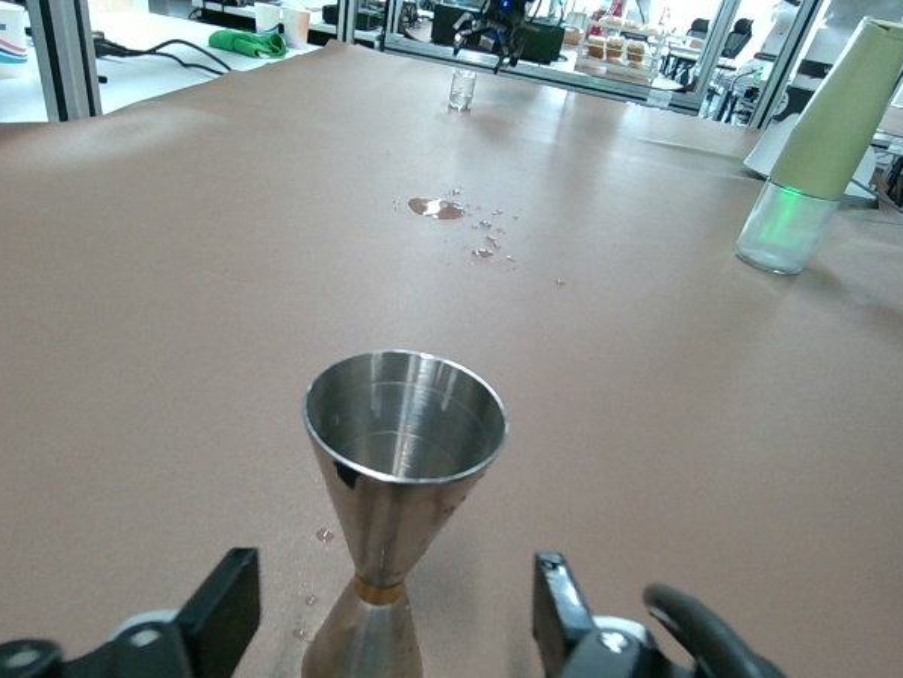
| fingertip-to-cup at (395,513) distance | 5.3 cm |
